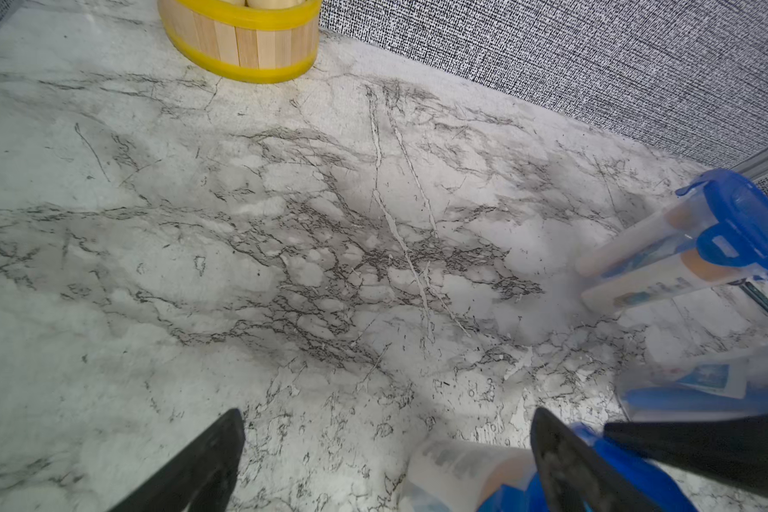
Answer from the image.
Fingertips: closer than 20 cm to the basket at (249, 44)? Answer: no
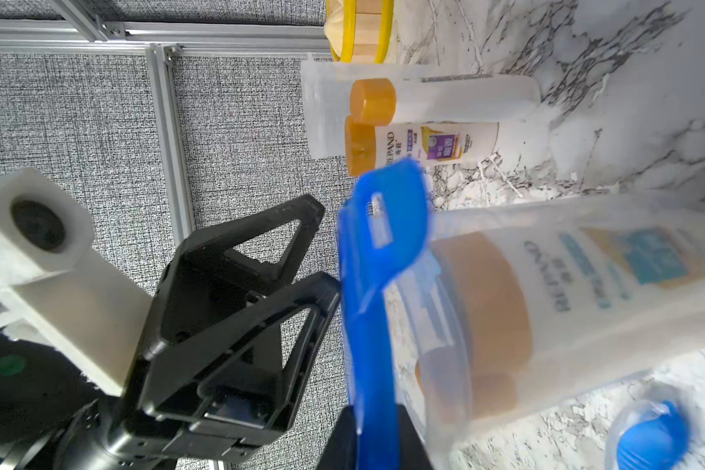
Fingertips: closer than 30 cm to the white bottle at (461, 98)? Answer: yes
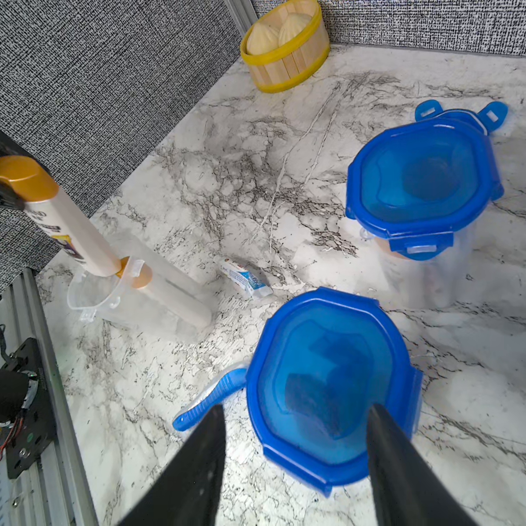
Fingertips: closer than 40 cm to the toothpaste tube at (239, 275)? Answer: yes
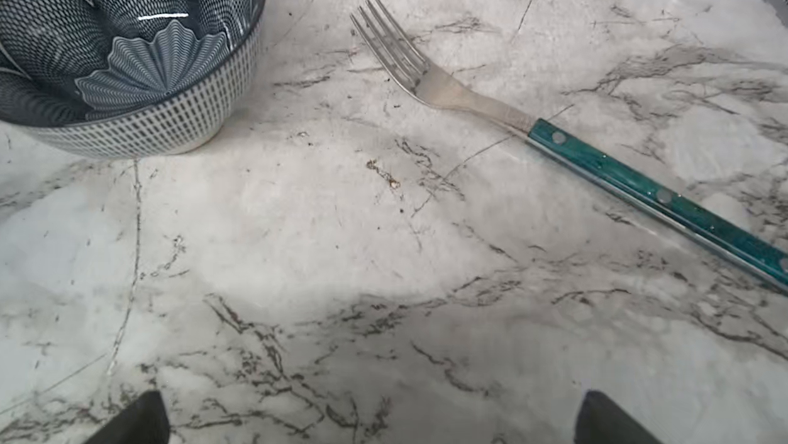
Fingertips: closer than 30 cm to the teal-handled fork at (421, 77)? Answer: yes
